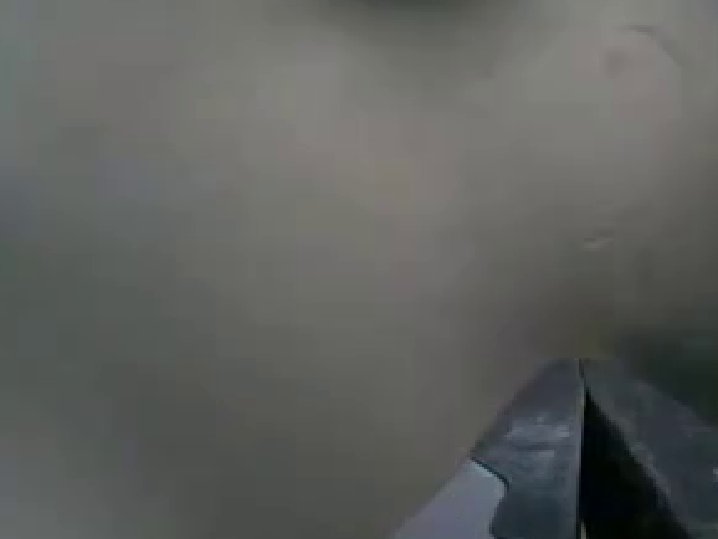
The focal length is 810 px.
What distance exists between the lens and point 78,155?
173 millimetres

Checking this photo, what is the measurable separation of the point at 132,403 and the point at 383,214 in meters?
0.068

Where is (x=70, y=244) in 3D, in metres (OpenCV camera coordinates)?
(-0.057, -0.005, 0.176)

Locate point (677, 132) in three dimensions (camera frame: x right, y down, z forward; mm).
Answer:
(48, -21, 116)

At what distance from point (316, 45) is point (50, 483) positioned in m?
0.110

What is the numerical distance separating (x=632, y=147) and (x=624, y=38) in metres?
0.017

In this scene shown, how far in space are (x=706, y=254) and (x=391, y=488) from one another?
0.227 ft

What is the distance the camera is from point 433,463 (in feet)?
0.464

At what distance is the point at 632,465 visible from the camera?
72 mm

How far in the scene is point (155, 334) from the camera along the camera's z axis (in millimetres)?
168

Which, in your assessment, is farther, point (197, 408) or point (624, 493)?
point (197, 408)

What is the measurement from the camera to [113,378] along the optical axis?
174 mm

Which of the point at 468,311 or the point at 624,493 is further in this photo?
the point at 468,311

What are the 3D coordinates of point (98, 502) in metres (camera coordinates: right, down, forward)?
(-0.053, 0.048, 0.180)

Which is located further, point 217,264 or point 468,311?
point 217,264

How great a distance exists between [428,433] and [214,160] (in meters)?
0.064

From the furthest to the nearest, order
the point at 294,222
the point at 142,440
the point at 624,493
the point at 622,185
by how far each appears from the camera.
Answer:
the point at 142,440 → the point at 294,222 → the point at 622,185 → the point at 624,493

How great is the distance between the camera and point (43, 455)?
0.186 m

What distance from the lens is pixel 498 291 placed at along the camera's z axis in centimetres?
13.3

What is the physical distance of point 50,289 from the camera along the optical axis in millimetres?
180

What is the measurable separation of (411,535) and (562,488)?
14 millimetres

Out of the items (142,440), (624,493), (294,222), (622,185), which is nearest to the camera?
(624,493)

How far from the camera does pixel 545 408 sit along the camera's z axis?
0.083 metres
